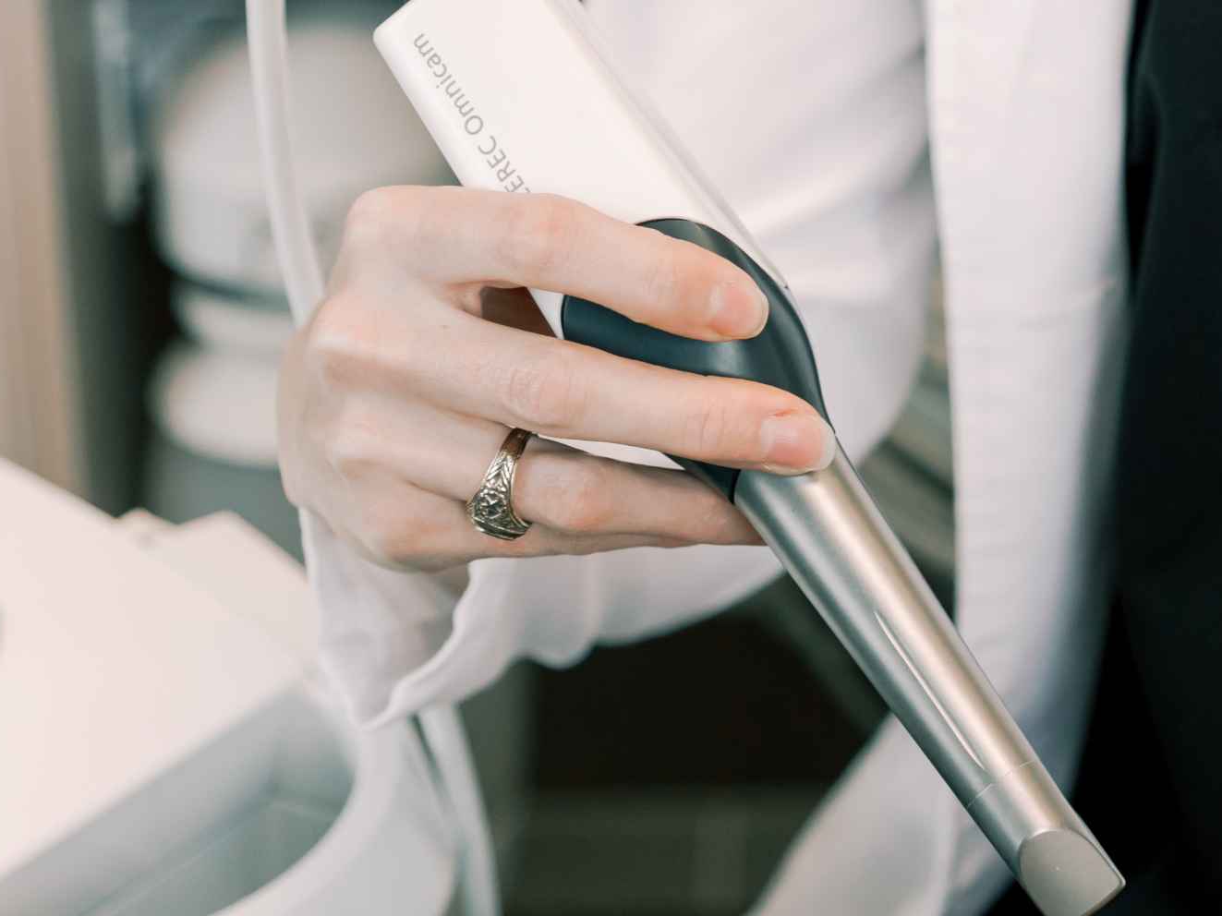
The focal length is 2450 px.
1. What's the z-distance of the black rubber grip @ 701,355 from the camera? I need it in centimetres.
Around 42.9 cm.
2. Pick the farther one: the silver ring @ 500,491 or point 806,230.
It's point 806,230.
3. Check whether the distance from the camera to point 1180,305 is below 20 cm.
no
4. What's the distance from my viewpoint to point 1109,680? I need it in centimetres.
Roughly 62.7 cm from the viewpoint.
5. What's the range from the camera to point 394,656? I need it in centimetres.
It's roughly 53.0 cm from the lens.
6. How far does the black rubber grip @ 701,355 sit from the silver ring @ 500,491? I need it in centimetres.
approx 5.3 cm
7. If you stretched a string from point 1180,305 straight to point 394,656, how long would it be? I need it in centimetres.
approx 18.8 cm
